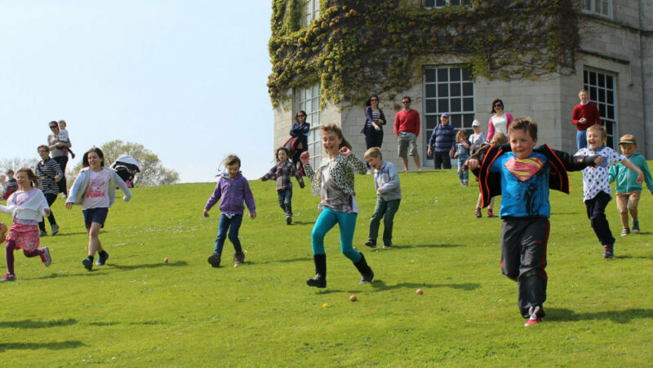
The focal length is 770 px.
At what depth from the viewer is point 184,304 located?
358 inches

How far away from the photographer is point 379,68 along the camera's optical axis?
1136 inches

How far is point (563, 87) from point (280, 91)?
11.3 metres

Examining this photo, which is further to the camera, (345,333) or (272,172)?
(272,172)

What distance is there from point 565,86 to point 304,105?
33.0 feet

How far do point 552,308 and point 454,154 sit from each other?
49.4 ft

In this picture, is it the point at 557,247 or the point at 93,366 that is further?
the point at 557,247

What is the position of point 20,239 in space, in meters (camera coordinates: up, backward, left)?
(-0.84, -11.80, 4.68)

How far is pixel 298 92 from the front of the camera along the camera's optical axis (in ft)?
103

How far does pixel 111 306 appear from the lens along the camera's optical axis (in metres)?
9.29

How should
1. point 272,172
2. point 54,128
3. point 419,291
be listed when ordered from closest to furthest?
point 419,291 < point 272,172 < point 54,128

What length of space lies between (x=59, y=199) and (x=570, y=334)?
68.5 feet

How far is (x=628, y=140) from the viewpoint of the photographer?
11.9 metres

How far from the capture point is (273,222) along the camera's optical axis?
16984mm

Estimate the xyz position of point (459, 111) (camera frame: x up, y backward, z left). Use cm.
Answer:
(263, -2811, -486)

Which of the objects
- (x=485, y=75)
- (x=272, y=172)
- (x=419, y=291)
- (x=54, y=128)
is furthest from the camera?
(x=485, y=75)

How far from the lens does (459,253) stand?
11578 millimetres

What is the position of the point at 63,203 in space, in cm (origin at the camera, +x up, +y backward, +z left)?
(-59, -2377, 811)

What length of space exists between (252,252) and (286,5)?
66.5 ft

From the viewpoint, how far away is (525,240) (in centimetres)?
735

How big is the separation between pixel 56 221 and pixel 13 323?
12277 mm

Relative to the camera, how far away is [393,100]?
1122 inches

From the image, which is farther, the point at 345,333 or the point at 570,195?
the point at 570,195
